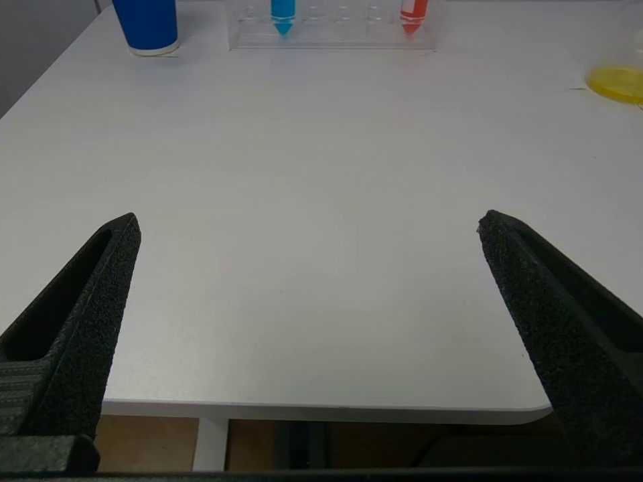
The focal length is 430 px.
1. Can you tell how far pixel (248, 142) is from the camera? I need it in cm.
The camera is 40 cm from pixel (248, 142).
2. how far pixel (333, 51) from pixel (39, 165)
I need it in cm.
It comes to 34 cm.
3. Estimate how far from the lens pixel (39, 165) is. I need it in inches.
That's 14 in.
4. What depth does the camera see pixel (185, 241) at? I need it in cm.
It's about 32 cm away.
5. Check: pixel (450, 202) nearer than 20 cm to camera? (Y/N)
N
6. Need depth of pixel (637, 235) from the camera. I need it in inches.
Looks like 14 in.
